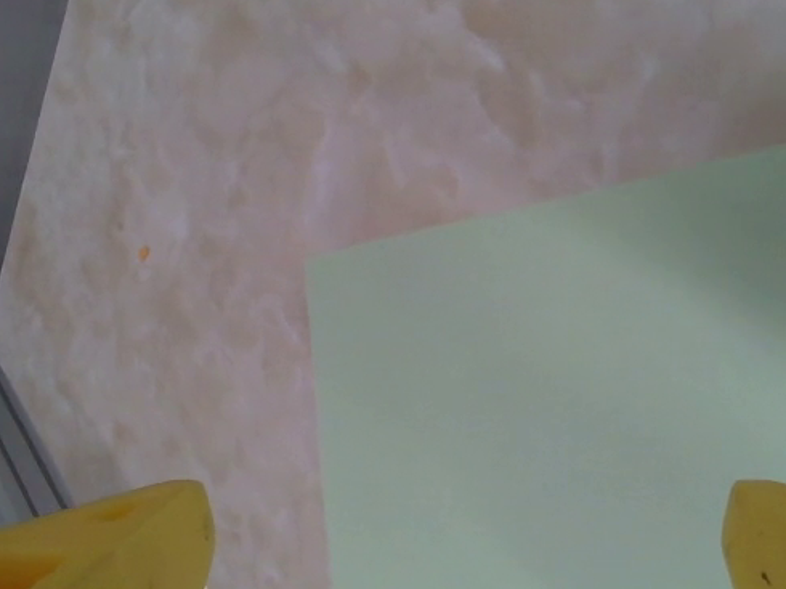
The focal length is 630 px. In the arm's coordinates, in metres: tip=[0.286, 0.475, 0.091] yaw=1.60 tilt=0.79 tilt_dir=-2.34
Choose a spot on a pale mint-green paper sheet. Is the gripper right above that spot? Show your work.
Pale mint-green paper sheet: pixel (552, 381)
Where the gripper would land: (646, 434)
Error right in the picture ≈ -0.026 m
Error up in the picture ≈ 0.012 m
Picture right, in the arm's axes = (cos(yaw), sin(yaw)) = (cos(1.60), sin(1.60)) = (-0.029, 1.000)
Picture up, in the arm's axes = (-sin(yaw), cos(yaw)) = (-1.000, -0.029)
Move = error right × picture right + error up × picture up = -0.026 × (-0.029, 1.000) + 0.012 × (-1.000, -0.029) = (-0.011, -0.026) m
New position = tip + move = (0.286, 0.475) + (-0.011, -0.026) = (0.275, 0.449) m
Distance to move = √((-0.011)² + (-0.026)²) = 0.028 m
Lined up (within 0.02 m)? 0.028 ≥ 0.02, so no
